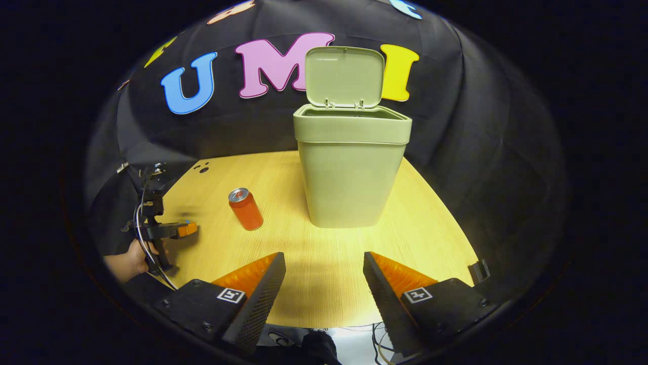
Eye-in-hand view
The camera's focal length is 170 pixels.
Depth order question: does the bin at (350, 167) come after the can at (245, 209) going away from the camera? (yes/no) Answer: No
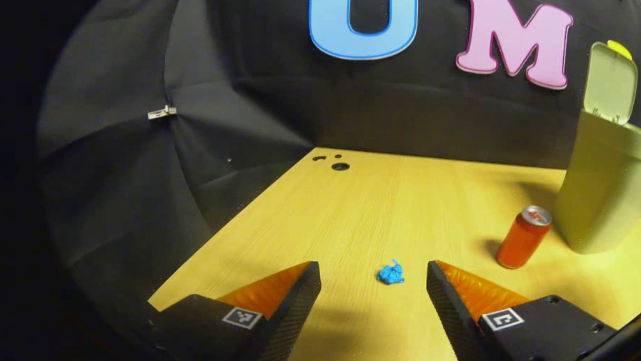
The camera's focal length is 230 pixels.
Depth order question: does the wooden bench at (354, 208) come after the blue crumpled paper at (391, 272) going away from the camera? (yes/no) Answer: Yes
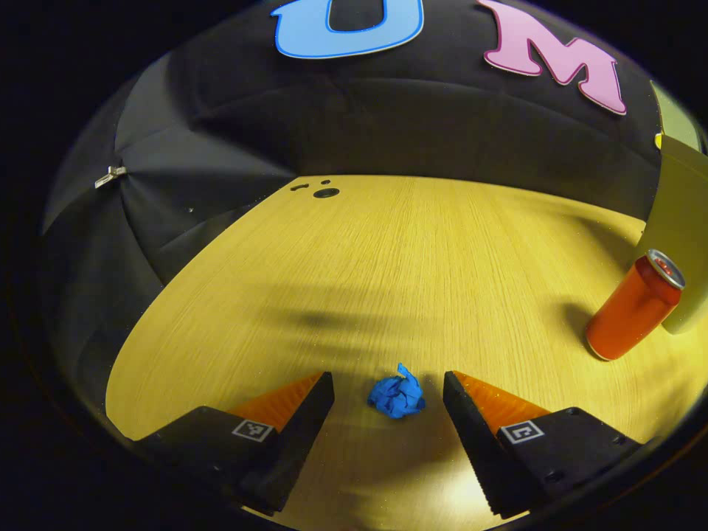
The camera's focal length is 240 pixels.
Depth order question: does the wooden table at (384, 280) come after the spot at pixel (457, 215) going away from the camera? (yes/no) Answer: No
